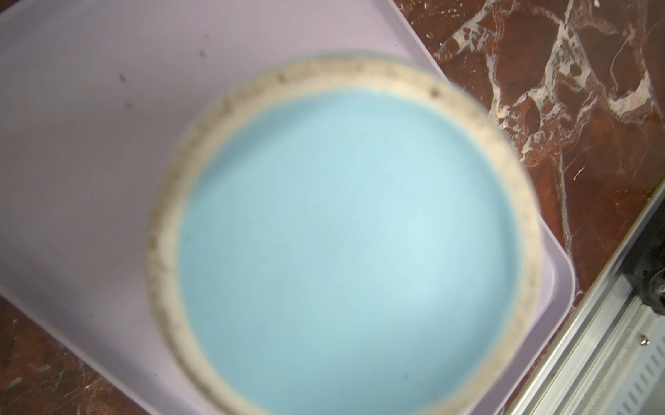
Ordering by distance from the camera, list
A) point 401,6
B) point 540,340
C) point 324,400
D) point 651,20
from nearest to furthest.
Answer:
point 324,400, point 401,6, point 540,340, point 651,20

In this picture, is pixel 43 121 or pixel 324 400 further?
pixel 43 121

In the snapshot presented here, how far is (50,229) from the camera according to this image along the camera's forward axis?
5.97 inches

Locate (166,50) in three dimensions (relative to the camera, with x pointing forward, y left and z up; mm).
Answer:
(160, 99, 88)

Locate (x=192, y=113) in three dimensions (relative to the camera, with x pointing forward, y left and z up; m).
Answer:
(0.164, 0.085, 0.054)

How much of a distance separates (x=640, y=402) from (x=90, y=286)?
0.482 metres

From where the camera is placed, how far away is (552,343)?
22.9 cm

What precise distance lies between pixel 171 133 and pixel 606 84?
0.375 metres

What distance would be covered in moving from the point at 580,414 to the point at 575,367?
0.043 meters

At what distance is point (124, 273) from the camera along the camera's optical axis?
159 millimetres

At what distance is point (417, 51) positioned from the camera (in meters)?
0.185

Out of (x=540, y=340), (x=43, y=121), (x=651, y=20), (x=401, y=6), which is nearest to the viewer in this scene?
(x=43, y=121)

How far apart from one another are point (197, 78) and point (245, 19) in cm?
4.7

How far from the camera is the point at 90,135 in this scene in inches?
6.05

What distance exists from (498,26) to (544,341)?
0.251m

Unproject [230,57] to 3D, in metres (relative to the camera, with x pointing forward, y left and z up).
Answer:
(0.167, 0.064, 0.089)

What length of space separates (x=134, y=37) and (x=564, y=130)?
13.26 inches

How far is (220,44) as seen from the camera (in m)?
0.166

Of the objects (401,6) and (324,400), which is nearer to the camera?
(324,400)

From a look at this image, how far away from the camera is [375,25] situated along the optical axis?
185 millimetres

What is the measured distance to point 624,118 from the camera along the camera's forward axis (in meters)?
0.240

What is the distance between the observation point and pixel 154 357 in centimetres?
16.4

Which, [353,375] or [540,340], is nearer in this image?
[353,375]
